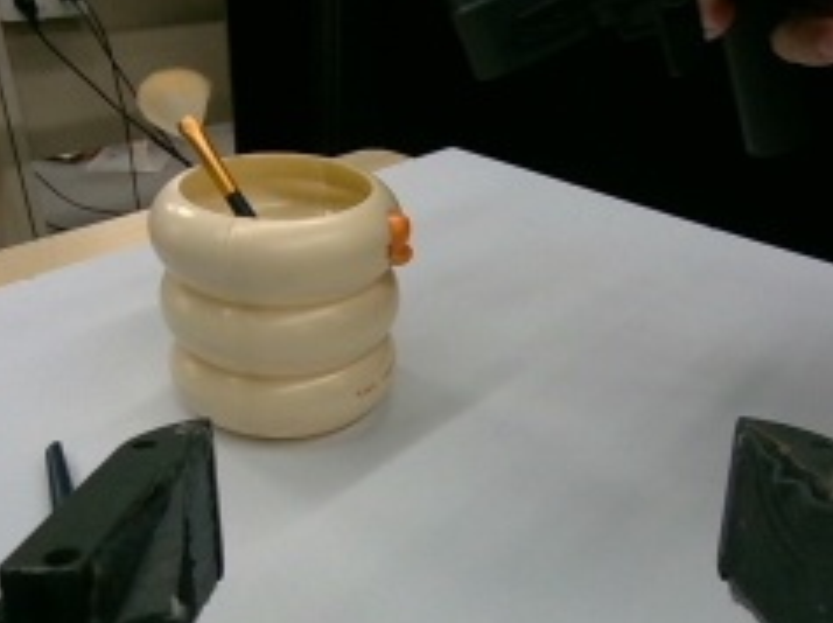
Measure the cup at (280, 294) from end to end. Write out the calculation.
Real size ≈ 12.8 cm
Edge pixels: (280, 155), (280, 435)
Apparent size = 435 − 155 = 280 px
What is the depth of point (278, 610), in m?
0.259
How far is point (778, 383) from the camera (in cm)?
39.8
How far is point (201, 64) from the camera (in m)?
1.693
